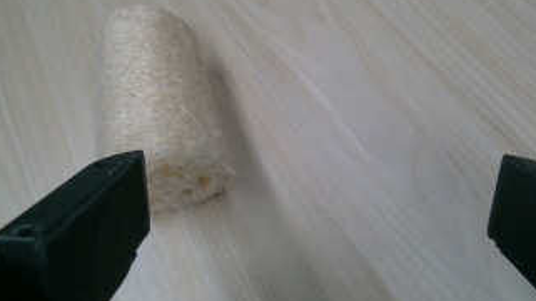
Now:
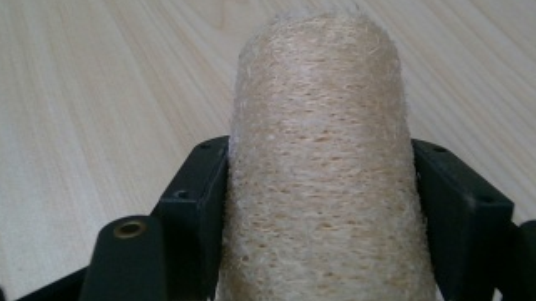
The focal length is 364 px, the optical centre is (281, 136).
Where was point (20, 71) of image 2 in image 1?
[88, 43]
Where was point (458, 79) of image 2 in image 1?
[486, 45]
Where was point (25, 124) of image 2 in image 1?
[95, 87]
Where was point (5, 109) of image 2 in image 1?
[77, 75]
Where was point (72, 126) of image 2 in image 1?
hidden
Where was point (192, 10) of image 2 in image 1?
out of view
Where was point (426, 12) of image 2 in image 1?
out of view
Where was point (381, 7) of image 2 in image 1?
out of view
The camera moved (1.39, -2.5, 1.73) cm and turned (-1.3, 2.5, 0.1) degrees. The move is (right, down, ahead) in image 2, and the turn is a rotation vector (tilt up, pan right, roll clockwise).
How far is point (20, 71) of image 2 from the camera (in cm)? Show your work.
Same point in image 1: (88, 43)
Lens distortion: small
Corrected for the turn = (88, 43) rotated by (1.3, -2.5, -0.1) degrees = (66, 32)
Disparity in x = 66 − 20 = 46 px
Pixels from centre = 66 − 281 = -215 px
Depth = (focal length × move right − pixels from centre × move ahead) / disparity = (364 × 1.39 − (-215) × 1.73) / 46 = (505.96 − (-371.95)) / 46 = 877.91 / 46 = 19.1 cm
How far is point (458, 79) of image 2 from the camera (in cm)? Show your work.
Same point in image 1: (486, 45)
Lens distortion: small
Corrected for the turn = (486, 45) rotated by (1.3, -2.5, -0.1) degrees = (467, 38)
Disparity in y = 38 − 79 = -41 px
Pixels from centre = 38 − 136 = -98 px
Depth = (focal length × move down − pixels from centre × move ahead) / disparity = (364 × (-2.5) − (-98) × 1.73) / (-41) = (-910 − (-169.54)) / (-41) = -740.46 / (-41) = 18.1 cm
